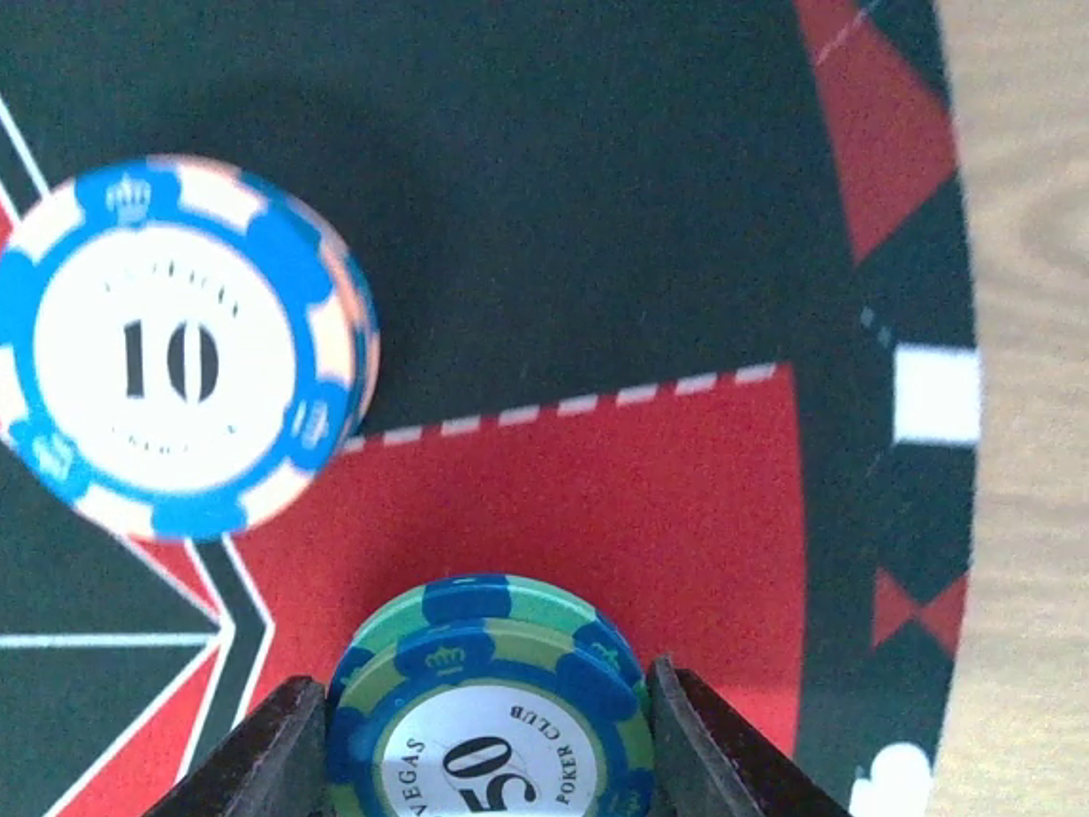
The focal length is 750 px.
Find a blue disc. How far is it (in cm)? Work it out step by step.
Location: (170, 346)
Endpoints: (83, 177), (250, 525)
Size in pixels = √((250 − 83)² + (525 − 177)²) = 386 px
Physical size ≈ 4.0 cm
Depth = focal length × physical size / size in pixels = 750 × 4.0 / 386 = 7.8 cm
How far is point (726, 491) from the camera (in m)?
0.10
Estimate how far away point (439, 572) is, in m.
0.10
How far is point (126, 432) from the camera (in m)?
0.08
